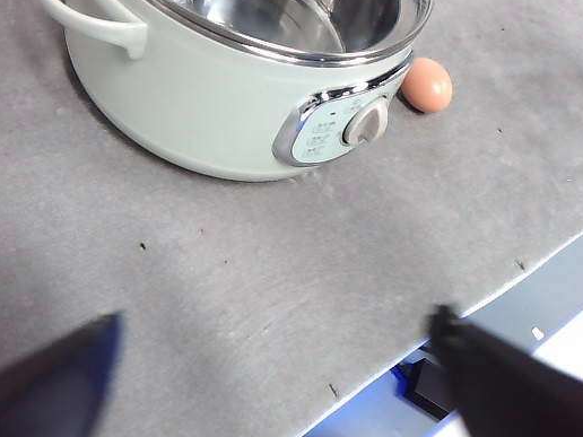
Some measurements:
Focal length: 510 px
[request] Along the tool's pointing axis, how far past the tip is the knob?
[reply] About 0.233 m, forward only.
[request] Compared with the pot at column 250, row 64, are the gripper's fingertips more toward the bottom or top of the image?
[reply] The gripper's fingertips are nearer the bottom of the image than the pot at column 250, row 64.
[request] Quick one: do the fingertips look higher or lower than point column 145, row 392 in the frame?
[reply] The fingertips are higher in the frame.
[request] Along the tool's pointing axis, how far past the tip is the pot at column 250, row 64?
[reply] About 0.176 m, forward only.
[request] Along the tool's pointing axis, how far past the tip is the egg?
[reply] About 0.387 m, forward only.
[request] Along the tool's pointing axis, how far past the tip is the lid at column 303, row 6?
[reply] About 0.380 m, forward only.
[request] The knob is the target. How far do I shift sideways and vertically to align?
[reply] 0.061 m right and 0.011 m up.
